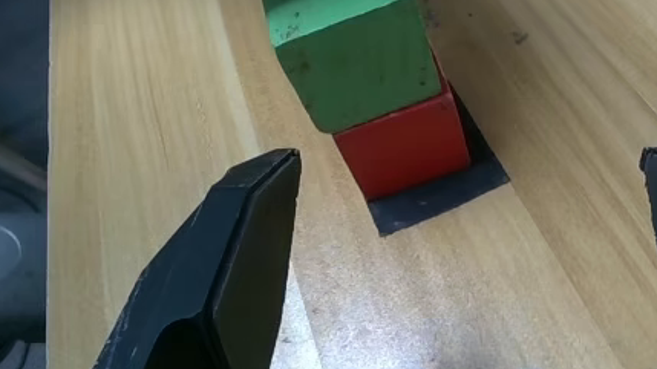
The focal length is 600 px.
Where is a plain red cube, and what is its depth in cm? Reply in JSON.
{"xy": [414, 146], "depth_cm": 20.1}
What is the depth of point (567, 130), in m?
0.215
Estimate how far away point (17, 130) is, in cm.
158.7
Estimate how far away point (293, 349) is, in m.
0.188
